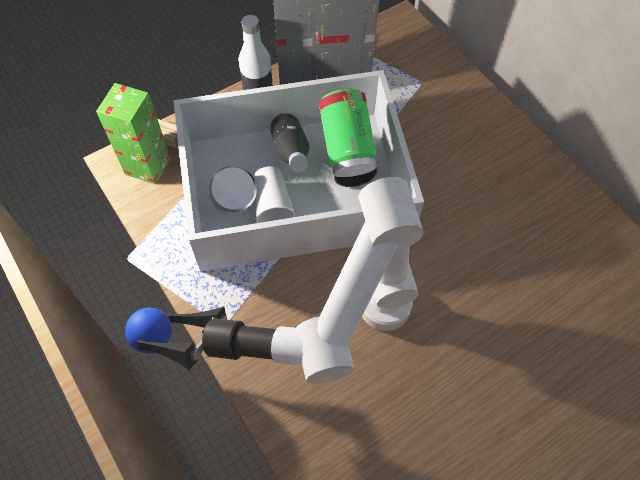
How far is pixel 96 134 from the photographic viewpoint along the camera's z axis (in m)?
2.381

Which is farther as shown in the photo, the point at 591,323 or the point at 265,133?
the point at 265,133

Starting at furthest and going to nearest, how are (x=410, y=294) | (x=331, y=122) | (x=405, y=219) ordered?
(x=331, y=122)
(x=410, y=294)
(x=405, y=219)

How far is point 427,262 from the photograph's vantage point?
3.977 ft

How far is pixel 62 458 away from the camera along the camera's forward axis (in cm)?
185.1

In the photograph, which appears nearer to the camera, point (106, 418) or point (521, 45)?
point (106, 418)

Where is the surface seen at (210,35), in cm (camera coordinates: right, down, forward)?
(-42.9, -80.2, 261.0)

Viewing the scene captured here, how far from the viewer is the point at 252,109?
4.210 ft

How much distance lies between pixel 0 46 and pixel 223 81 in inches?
35.16

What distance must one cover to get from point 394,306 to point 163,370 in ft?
3.636

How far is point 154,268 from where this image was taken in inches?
47.41

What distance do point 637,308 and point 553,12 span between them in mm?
554

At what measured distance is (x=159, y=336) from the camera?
101.0 centimetres

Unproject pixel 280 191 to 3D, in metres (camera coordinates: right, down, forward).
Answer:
(-0.071, -0.088, 1.204)

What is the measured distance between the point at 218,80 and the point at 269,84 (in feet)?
4.162

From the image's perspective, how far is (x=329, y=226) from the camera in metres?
1.145

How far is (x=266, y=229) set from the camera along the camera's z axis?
1.113 meters
